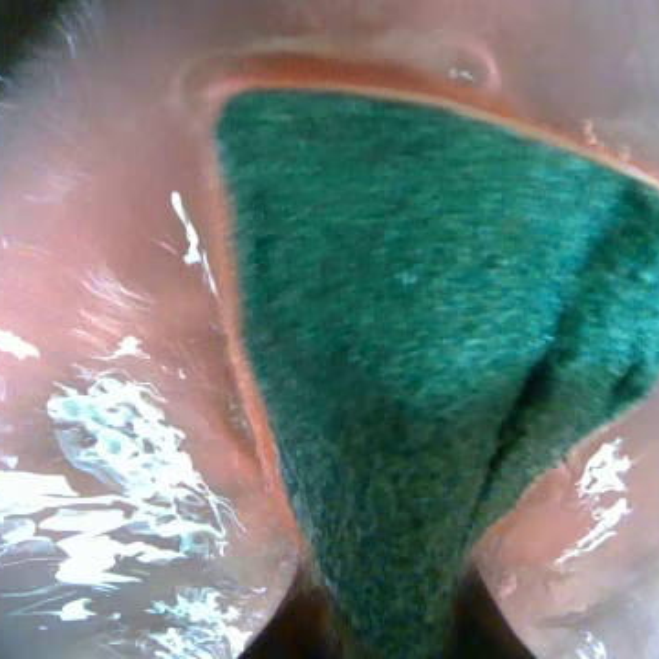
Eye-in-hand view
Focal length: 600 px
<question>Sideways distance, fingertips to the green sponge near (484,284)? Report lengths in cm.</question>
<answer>1.4 centimeters right</answer>
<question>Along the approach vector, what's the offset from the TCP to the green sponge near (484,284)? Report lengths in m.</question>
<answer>0.005 meters</answer>
